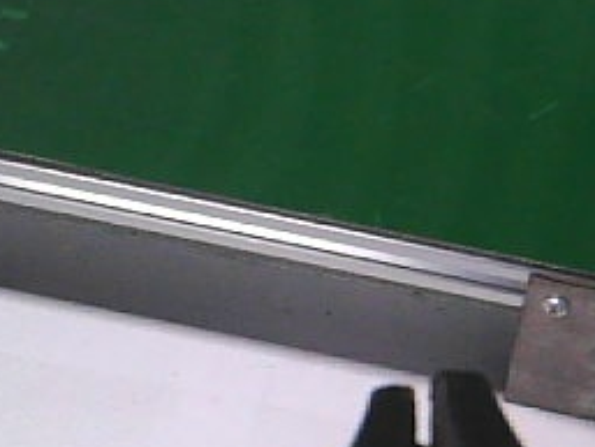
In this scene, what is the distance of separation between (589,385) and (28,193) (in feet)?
0.58

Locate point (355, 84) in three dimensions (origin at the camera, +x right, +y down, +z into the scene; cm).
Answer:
(1.8, -4.4, 35.9)

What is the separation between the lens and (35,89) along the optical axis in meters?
0.36

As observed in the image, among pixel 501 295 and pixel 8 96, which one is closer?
pixel 501 295

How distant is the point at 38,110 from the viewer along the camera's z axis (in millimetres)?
353

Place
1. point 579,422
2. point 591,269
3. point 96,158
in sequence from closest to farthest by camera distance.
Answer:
point 591,269 → point 96,158 → point 579,422

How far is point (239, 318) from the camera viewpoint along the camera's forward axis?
1.243 ft

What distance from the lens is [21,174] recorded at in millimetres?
344

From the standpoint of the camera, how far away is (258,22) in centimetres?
37.6

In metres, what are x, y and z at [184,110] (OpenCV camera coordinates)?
(-0.034, -0.035, 0.353)

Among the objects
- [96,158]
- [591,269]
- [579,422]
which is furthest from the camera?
[579,422]

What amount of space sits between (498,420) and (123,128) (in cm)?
26.2

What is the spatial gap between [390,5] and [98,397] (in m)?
0.16

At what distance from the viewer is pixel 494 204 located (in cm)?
33.0

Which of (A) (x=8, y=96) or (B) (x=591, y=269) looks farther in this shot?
(A) (x=8, y=96)

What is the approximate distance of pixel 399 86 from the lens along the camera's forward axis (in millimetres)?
359

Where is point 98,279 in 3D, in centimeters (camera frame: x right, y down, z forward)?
(-6.4, 1.8, 38.2)

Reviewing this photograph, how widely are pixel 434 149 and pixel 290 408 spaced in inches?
3.77

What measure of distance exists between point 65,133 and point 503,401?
6.34 inches

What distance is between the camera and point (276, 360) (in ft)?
1.25

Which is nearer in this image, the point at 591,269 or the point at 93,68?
the point at 591,269

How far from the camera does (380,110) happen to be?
1.158ft
